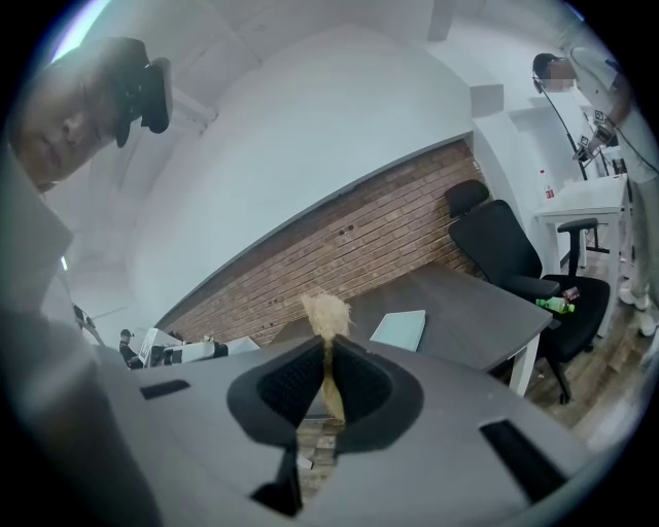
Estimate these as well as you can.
Q1. how far away is the surface at <210, 222> from the camera in this shot
(Unit: inches) Just the number.
A1. 42.6

Q2. how far away is the surface at <257, 183> from the camera in this shot
(Unit: inches) Just the number.
A2. 37.0

Q3. how far away is the surface at <240, 236> from the camera in this shot
(Unit: inches) Just the number.
A3. 40.9

Q4. how far away is the surface at <319, 354> from the camera in this shot
(Unit: inches) Just the number.
A4. 3.9

Q5. how far away is the surface at <372, 273> from the camera in this shot
(Unit: inches) Just the number.
A5. 40.1

Q6. how far away is the surface at <363, 128> from the camera in this shot
(Unit: inches) Just the number.
A6. 29.3

Q7. How far away from the viewer does the surface at <308, 145> sit? (Unit: inches) Just the number.
A7. 32.7

Q8. Distance between the surface at <372, 273> and the surface at <319, 354> please
(Unit: inches) Just the number.
A8. 38.2

